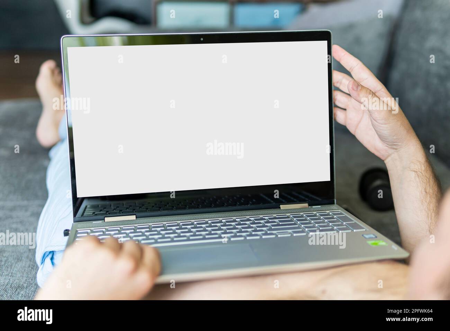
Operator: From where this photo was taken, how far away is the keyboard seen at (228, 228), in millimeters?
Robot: 693mm
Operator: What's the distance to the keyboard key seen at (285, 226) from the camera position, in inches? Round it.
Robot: 28in
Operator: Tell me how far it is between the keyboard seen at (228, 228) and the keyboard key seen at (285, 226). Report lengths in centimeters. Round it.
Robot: 7cm
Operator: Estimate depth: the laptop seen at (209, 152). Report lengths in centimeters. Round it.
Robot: 74cm
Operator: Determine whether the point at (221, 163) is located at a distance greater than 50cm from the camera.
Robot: yes
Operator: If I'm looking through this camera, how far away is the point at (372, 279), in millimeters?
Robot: 630mm
